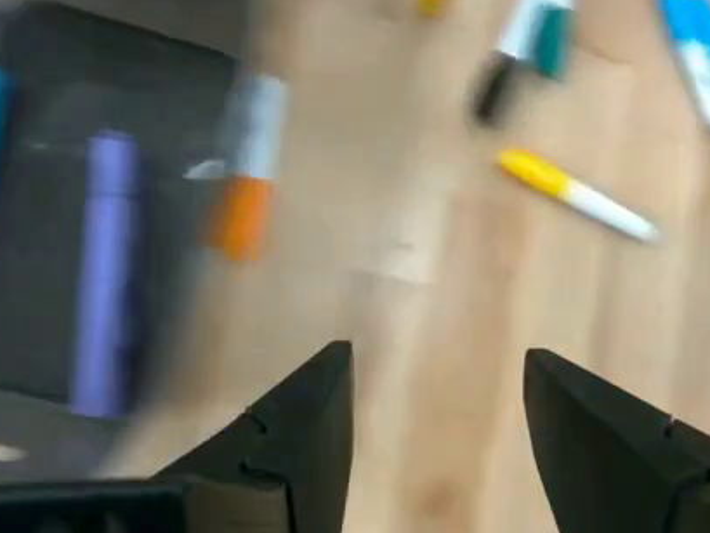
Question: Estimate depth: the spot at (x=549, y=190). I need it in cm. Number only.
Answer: 27.5

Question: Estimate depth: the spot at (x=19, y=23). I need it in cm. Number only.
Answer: 26.9

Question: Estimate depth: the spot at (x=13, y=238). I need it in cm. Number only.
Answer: 25.9

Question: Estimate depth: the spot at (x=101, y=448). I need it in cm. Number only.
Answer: 25.4

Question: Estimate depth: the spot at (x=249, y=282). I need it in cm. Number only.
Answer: 26.7

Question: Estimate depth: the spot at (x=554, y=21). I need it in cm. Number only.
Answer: 28.2

